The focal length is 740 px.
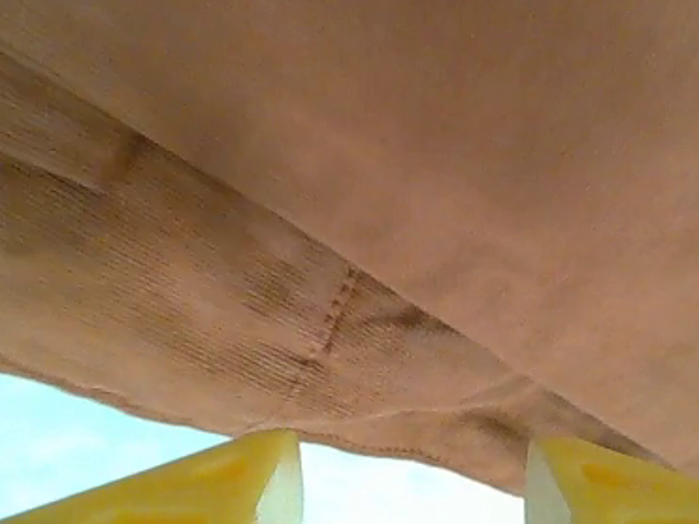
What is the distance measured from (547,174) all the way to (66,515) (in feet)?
0.277

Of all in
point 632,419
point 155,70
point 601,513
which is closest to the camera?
point 601,513

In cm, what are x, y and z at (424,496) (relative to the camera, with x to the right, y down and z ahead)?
(2.2, 6.5, 21.3)

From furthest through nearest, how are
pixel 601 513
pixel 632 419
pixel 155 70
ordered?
pixel 632 419
pixel 155 70
pixel 601 513

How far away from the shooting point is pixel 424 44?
0.106m

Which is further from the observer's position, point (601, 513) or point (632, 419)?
point (632, 419)

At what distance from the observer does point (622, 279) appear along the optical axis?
133mm

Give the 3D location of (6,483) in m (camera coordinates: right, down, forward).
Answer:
(-0.084, 0.054, 0.194)

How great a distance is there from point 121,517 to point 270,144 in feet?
0.185

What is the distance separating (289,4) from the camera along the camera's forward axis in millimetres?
100

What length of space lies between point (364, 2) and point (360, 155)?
0.024 m

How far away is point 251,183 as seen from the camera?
0.115 meters

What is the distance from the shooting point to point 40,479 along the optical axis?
0.195m

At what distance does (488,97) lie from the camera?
0.368ft

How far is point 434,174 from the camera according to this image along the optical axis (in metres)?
0.118

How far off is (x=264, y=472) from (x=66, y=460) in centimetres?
13.0

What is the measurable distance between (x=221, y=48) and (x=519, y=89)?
1.78 inches

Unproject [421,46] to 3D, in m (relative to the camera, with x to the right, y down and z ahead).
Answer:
(0.011, -0.032, 0.106)

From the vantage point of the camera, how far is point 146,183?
10.9 centimetres

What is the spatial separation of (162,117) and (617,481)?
0.075 metres

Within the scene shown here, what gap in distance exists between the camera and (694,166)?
0.406 feet

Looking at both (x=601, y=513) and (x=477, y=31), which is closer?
(x=601, y=513)
